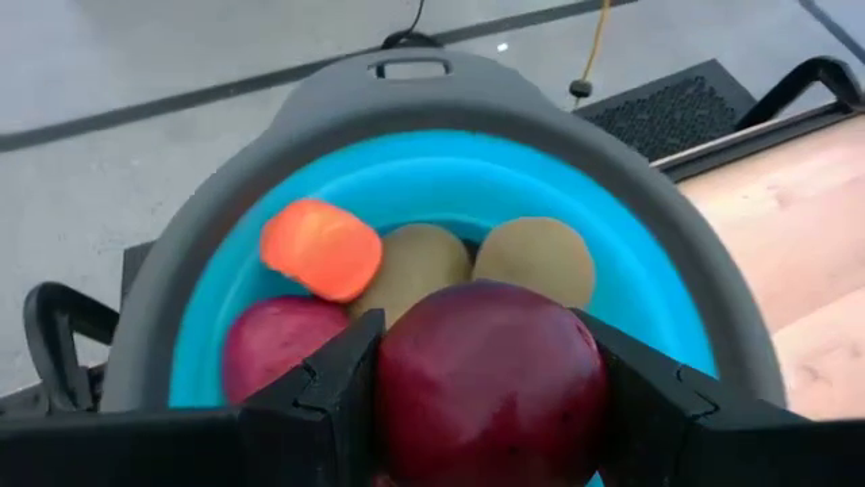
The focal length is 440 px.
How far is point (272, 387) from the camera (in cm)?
6.7
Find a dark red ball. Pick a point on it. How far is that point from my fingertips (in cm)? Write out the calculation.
Where the fingertips would meet: pixel (476, 324), depth ≈ 11.0 cm
Dark red ball: pixel (281, 348), depth ≈ 13.5 cm
Forward = object depth - fingertip depth = 13.5 - 11.0 = 2.5 cm
Right of the fingertips ≈ -5.8 cm
Down from the fingertips ≈ 1.2 cm
Distance = √(forward² + right² + down²) = √(2.5² + (-5.8)² + 1.2²) = 6.4 cm
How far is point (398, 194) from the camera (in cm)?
18.9
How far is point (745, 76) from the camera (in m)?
1.764
